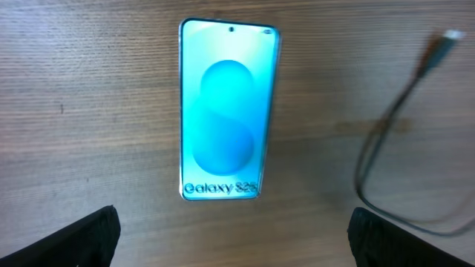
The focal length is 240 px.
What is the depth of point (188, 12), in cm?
16.2
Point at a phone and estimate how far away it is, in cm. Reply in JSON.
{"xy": [228, 49], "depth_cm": 16.7}
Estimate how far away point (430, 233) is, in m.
0.303
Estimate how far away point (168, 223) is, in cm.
22.4
